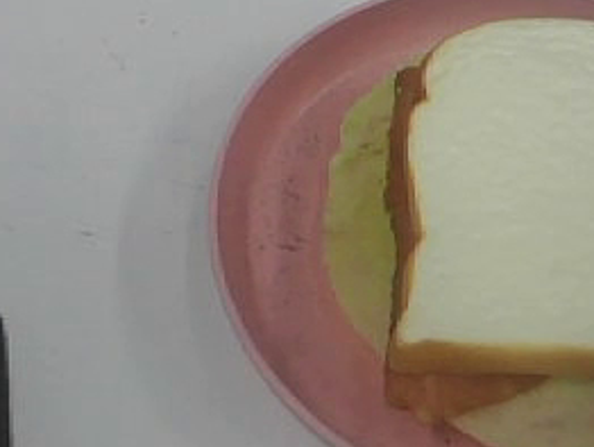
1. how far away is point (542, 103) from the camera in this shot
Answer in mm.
380 mm
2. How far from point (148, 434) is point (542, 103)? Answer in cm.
17.0 cm
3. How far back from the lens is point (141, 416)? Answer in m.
0.383 m
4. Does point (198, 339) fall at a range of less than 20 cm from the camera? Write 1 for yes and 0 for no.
0
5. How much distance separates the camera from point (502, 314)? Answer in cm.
34.2 cm
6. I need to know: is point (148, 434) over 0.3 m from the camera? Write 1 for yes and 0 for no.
1
